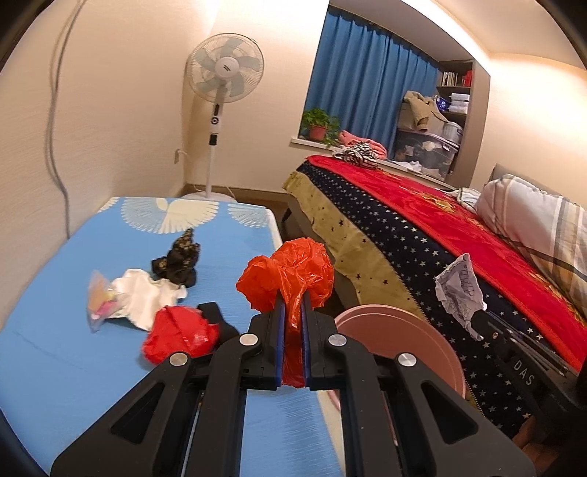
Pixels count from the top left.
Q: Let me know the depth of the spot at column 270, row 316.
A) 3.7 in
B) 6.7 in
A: A) 3.7 in
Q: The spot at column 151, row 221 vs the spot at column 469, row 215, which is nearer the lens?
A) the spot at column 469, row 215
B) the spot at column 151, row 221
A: B) the spot at column 151, row 221
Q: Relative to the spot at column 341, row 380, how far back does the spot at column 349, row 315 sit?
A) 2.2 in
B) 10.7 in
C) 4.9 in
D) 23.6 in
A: B) 10.7 in
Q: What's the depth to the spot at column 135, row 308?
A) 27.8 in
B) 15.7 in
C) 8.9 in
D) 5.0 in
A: C) 8.9 in
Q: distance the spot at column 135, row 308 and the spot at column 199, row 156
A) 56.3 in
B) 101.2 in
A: A) 56.3 in
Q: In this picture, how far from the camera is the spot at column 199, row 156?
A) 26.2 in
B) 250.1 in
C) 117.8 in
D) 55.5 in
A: D) 55.5 in
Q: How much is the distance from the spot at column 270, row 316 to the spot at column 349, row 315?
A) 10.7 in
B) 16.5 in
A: A) 10.7 in
